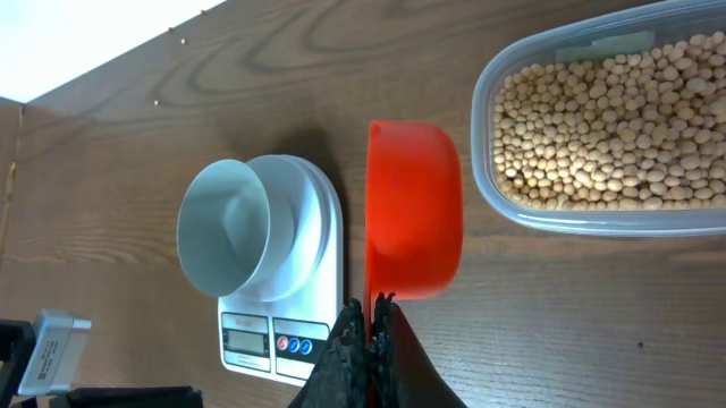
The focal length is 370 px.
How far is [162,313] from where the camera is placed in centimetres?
47.7

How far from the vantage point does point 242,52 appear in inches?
18.21

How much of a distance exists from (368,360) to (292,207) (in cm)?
27.4

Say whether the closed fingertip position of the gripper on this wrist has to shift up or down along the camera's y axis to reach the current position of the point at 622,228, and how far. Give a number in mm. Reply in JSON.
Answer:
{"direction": "up", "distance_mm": 21}

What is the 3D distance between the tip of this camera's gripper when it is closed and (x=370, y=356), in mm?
24

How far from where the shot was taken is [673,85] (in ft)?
0.651

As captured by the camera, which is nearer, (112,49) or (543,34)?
(543,34)

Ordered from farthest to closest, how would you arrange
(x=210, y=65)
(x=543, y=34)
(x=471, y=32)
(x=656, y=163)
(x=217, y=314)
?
(x=210, y=65) > (x=217, y=314) > (x=471, y=32) > (x=543, y=34) > (x=656, y=163)

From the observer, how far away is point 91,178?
24.39 inches

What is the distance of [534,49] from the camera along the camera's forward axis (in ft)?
0.728

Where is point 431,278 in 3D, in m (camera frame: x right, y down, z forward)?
(0.019, 0.020, 0.096)

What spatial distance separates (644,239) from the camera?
0.779 feet

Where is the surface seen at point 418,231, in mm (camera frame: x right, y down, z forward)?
(15, 8, 95)

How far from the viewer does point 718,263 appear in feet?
0.718

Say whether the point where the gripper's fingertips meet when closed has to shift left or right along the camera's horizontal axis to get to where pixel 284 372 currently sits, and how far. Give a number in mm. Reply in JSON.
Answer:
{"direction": "left", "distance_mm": 72}

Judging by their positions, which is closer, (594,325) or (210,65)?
(594,325)

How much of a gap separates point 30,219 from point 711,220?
3.243 feet

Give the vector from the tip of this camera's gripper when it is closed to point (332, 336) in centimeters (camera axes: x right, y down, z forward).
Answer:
(-0.6, -0.6, -1.5)

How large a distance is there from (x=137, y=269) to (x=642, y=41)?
23.45 inches

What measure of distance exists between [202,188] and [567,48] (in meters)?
0.312

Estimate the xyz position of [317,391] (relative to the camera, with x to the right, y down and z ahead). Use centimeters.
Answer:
(-0.7, 3.1, 6.0)

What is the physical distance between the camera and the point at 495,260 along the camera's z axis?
0.282 metres

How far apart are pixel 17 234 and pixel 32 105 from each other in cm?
27.9

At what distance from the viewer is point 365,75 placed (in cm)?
36.4

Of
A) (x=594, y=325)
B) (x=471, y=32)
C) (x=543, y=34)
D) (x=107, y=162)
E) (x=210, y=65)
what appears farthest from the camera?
(x=107, y=162)

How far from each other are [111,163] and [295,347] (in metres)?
0.466

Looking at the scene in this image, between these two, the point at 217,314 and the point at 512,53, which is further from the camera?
the point at 217,314
